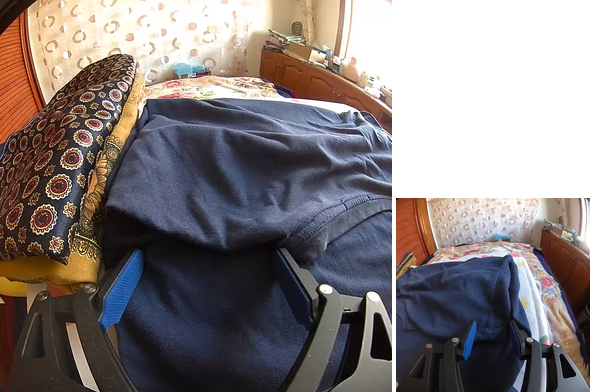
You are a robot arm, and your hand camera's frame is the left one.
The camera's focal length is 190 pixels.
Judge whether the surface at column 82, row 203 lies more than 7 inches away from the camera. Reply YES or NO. NO.
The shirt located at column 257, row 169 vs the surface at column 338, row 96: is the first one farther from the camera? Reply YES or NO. NO.
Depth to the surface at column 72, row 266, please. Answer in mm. Roughly 84 millimetres.
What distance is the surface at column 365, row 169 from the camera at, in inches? Roughly 5.8 inches.
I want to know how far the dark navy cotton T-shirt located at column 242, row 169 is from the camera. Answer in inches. Roughly 5.5 inches.
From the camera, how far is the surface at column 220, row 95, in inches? Roughly 35.4 inches.
